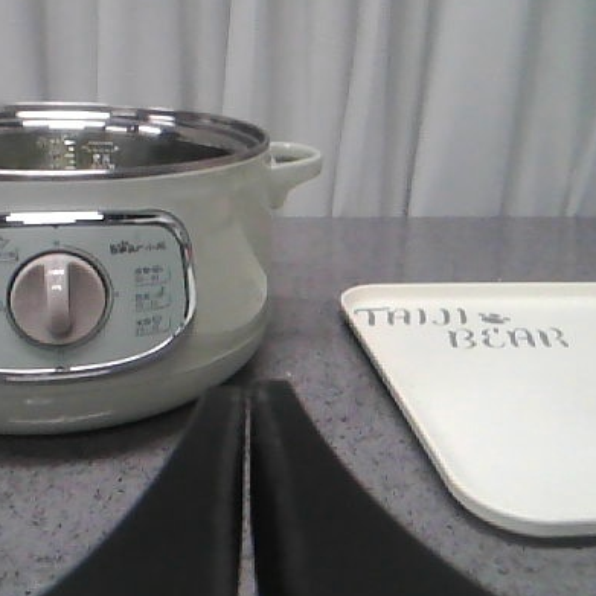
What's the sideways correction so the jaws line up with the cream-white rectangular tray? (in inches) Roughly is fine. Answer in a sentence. The side-to-side move that centers the gripper on the cream-white rectangular tray is 7 in to the right.
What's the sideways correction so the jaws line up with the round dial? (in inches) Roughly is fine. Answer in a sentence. The side-to-side move that centers the gripper on the round dial is 3 in to the left.
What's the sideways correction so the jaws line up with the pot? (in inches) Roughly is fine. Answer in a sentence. The side-to-side move that centers the gripper on the pot is 3 in to the left.
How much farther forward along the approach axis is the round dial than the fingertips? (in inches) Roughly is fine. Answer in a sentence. To be level with the round dial, the gripper must still advance 7 in.
